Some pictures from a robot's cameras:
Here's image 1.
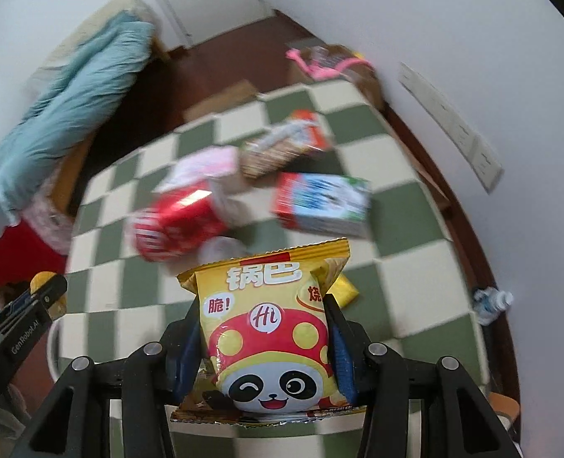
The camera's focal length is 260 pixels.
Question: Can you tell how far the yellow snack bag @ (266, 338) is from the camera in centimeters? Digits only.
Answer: 8.1

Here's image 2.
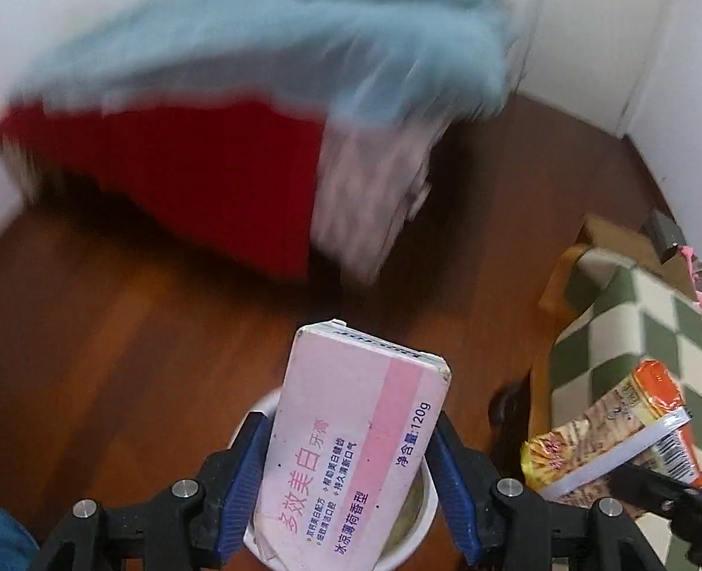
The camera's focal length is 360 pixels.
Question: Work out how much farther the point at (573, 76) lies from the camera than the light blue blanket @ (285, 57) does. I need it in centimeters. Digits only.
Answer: 135.1

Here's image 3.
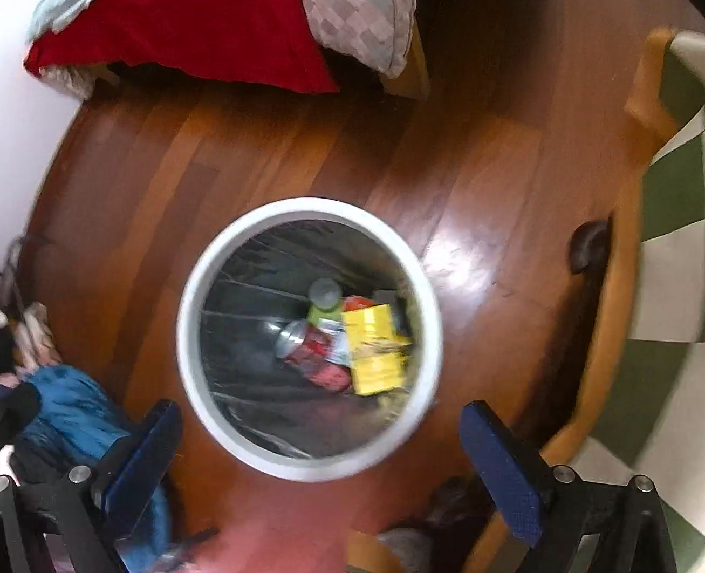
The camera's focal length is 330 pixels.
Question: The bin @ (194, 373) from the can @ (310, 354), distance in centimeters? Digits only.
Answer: 15.4

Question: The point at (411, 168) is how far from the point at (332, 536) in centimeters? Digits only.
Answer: 67.3

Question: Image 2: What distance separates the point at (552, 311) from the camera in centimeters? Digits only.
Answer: 55.4

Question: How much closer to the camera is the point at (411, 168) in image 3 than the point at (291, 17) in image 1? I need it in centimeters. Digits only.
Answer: 94.1

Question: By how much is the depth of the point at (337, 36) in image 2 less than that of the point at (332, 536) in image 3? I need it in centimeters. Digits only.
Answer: 8.2

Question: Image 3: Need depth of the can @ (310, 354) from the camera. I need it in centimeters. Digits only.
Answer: 40.9

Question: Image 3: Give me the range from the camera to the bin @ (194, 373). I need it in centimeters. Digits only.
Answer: 29.4

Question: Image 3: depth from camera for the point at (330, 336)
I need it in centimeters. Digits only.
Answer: 43.7

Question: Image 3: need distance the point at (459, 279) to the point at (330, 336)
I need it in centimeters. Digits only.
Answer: 22.0

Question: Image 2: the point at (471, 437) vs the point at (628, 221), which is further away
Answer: point at (628, 221)

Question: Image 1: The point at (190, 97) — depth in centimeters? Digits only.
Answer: 134.4

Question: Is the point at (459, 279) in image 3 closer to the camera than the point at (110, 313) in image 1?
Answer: nope

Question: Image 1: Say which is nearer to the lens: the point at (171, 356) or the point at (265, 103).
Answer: point at (171, 356)

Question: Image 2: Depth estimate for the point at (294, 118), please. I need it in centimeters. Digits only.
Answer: 52.0

